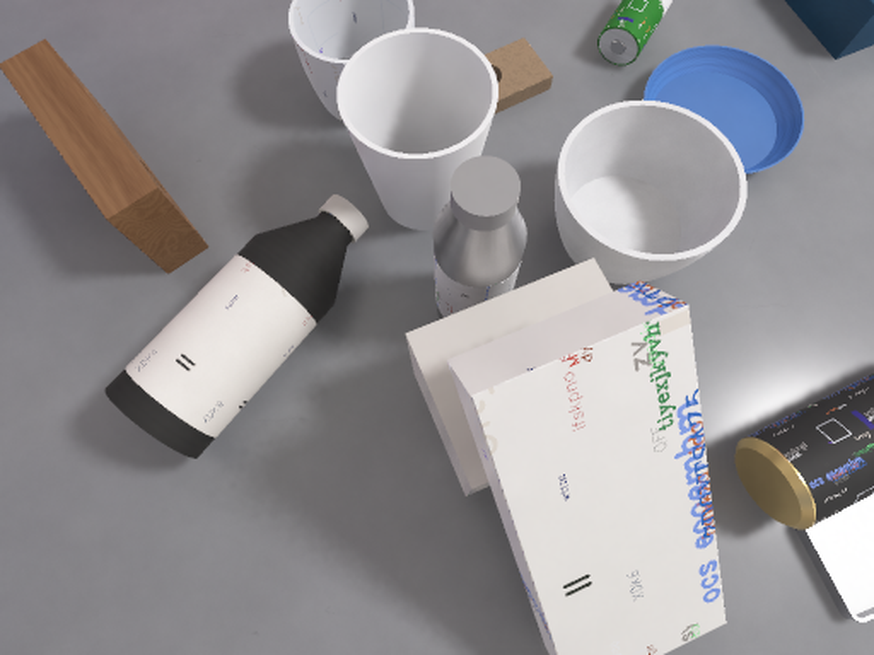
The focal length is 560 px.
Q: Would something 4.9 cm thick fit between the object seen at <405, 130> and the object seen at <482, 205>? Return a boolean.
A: false
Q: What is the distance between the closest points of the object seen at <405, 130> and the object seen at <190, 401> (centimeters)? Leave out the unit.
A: 1.9
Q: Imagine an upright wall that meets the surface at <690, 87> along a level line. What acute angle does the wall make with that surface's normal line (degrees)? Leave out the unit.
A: 0
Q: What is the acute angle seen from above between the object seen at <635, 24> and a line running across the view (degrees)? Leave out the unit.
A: 59
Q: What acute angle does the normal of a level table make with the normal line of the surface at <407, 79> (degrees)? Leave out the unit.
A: 82
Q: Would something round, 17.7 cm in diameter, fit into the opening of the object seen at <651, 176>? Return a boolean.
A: false
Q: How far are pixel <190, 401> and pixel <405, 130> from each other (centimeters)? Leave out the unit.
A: 22.1
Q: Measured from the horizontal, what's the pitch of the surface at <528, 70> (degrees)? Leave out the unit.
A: 0
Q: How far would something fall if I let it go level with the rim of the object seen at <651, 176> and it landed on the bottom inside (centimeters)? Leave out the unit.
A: 5.8
